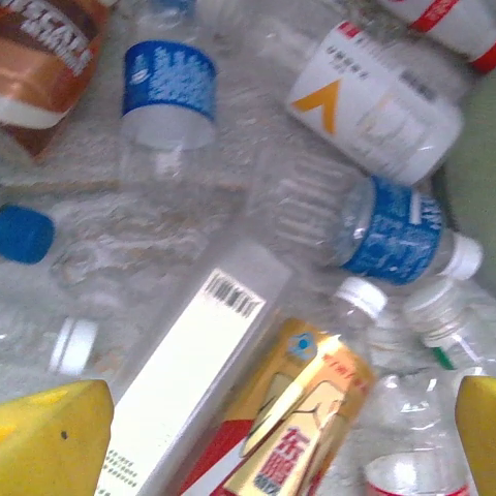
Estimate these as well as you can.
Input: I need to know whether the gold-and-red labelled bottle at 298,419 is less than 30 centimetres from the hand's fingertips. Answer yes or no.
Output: Yes.
